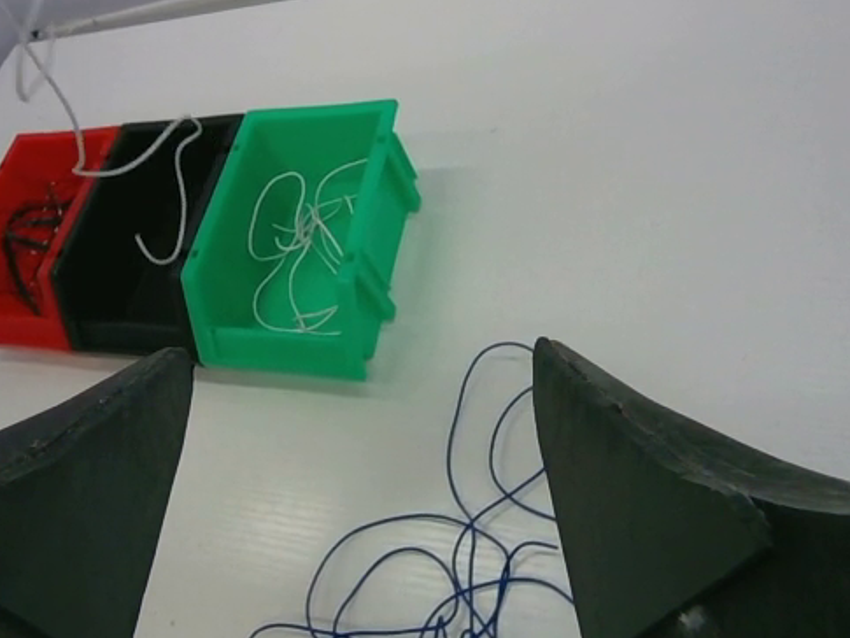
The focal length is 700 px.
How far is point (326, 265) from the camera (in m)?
0.50
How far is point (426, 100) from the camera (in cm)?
56.0
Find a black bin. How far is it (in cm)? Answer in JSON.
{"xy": [121, 302], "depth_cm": 55.8}
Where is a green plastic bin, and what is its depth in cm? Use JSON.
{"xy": [370, 197], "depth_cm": 42.2}
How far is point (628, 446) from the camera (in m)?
0.09
